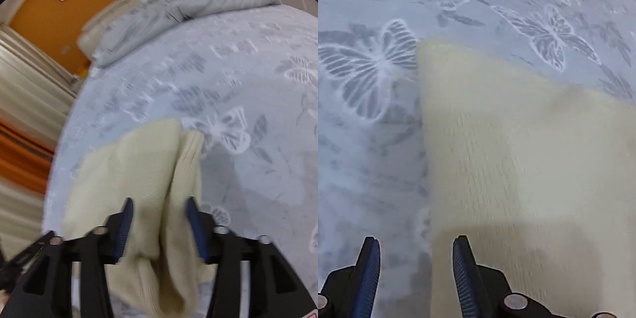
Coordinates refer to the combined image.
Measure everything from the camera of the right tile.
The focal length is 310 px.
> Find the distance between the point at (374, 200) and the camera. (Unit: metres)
Somewhere near 0.210 metres.
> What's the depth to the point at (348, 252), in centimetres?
It's 18.6 centimetres away.
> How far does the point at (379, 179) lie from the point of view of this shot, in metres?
I'd say 0.219 metres.
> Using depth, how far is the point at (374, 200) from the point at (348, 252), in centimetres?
~4.3 centimetres
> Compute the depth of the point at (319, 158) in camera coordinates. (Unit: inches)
Close to 8.2 inches.
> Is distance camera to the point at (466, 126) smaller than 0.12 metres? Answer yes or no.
no
